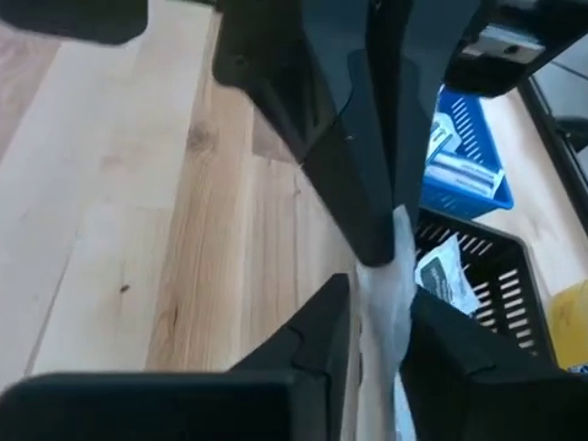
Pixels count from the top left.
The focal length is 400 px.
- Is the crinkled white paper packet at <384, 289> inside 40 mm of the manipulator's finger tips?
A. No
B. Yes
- B
